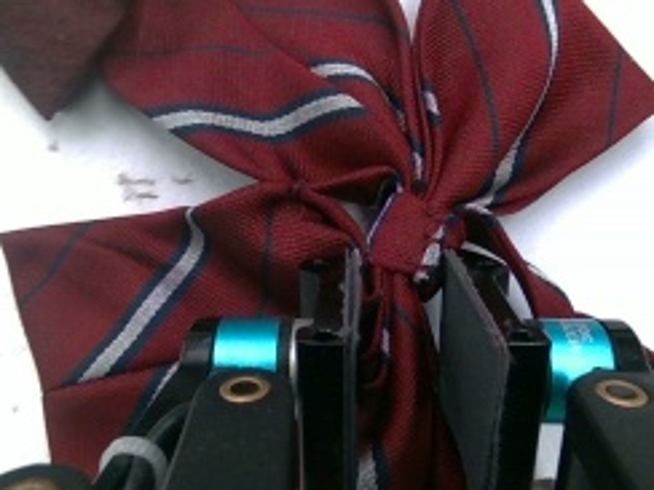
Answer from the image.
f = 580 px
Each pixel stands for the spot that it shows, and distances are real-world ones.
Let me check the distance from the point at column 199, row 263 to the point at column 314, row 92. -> 3.5 centimetres
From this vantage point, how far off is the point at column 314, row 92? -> 9.8 centimetres
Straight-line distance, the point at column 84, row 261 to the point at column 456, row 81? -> 7.0 centimetres
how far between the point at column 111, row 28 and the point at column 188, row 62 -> 1.4 centimetres
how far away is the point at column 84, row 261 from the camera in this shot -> 9.8 centimetres
